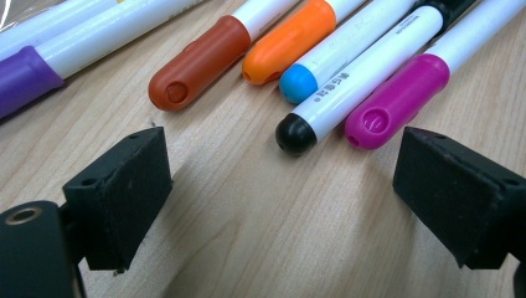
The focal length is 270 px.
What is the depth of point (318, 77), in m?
0.103
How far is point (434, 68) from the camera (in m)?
0.101
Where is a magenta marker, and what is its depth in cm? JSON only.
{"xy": [398, 101], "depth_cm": 9.5}
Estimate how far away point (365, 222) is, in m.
0.094
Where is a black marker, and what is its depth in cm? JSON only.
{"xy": [294, 132], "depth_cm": 9.3}
